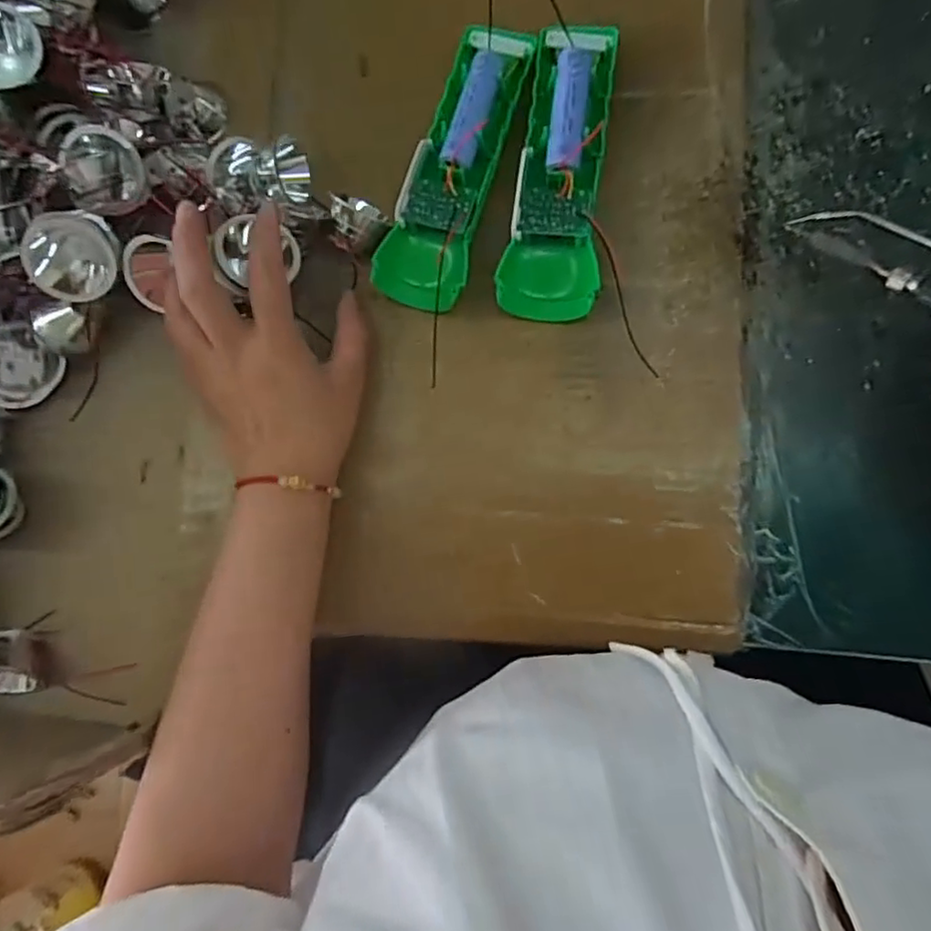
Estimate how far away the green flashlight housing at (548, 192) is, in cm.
32.7
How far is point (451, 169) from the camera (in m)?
0.326
